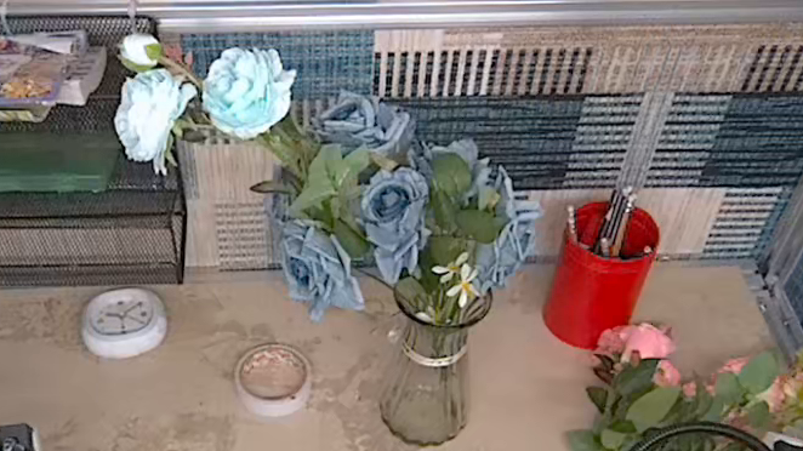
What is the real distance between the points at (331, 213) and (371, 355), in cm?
36.3
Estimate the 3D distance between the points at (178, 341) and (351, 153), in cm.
45.7
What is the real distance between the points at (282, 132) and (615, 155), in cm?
57.4
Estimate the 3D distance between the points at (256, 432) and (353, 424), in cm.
11.4
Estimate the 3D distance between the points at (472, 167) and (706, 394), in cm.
40.9
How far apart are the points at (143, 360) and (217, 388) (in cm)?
10.4
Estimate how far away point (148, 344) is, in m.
1.132
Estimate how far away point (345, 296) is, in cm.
79.8
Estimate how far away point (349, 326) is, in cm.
118.9
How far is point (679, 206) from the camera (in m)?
1.202
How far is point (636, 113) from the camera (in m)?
1.096
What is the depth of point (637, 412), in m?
0.982
